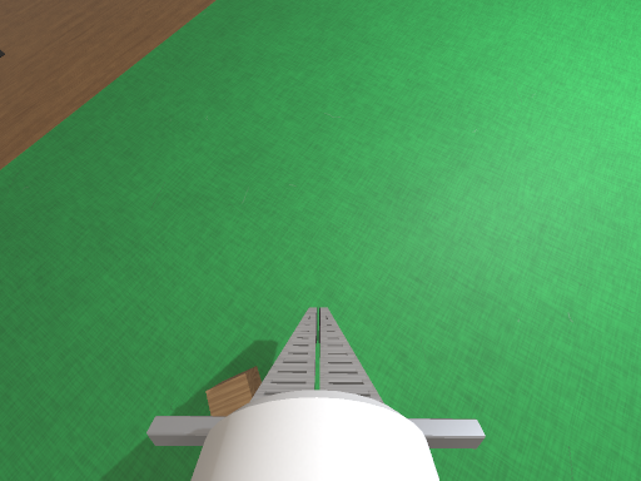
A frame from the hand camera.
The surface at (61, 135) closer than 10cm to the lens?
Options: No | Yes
No
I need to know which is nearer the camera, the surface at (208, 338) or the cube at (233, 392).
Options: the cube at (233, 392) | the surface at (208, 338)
the cube at (233, 392)
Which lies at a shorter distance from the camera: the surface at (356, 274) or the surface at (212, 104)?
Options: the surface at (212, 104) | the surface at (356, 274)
the surface at (356, 274)
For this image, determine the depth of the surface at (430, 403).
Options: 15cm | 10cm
15cm
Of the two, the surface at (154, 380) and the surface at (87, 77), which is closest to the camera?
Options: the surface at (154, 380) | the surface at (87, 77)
the surface at (154, 380)
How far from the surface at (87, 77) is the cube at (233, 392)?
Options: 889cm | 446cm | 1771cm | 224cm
224cm
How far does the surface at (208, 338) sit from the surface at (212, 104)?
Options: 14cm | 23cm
23cm
